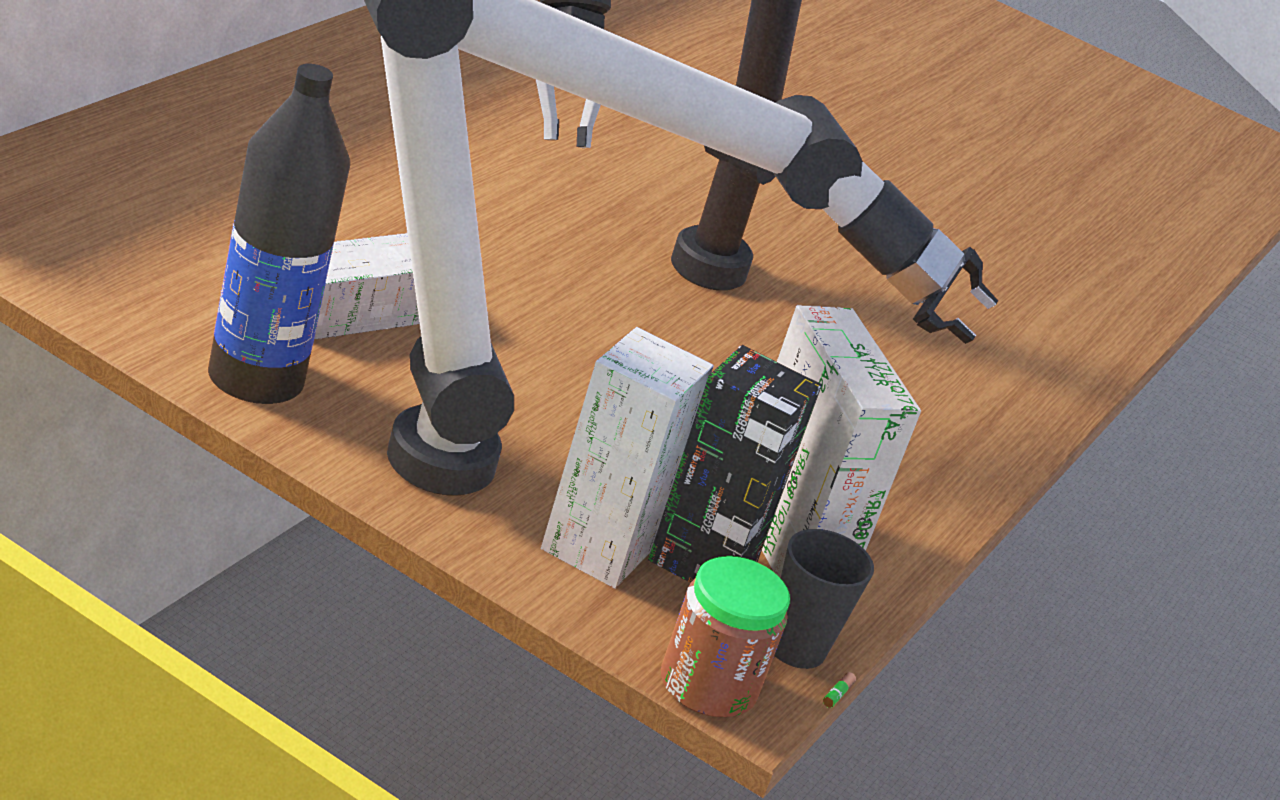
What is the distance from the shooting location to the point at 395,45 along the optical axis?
1641mm

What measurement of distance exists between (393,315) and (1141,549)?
2.04 metres

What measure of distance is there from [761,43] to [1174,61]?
387.7cm

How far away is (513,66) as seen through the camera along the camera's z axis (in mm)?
1736

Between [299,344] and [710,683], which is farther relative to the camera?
[299,344]

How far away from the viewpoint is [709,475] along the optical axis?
184.6 centimetres

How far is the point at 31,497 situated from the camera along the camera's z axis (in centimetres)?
259.6

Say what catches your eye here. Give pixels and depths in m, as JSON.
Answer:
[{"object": "cup", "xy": [820, 593], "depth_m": 1.788}]

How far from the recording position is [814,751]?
3.12 meters

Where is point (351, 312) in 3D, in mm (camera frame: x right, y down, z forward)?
(-273, -83, 2070)

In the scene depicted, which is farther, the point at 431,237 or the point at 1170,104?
the point at 1170,104

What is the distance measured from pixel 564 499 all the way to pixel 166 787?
0.45 metres

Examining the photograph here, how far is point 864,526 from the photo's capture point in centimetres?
188.8

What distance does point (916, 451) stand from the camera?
217.4 centimetres

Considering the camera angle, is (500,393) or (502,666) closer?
(500,393)

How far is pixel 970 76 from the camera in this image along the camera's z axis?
3.01m

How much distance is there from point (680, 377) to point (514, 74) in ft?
3.13

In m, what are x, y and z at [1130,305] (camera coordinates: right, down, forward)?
(0.574, -0.111, 2.561)
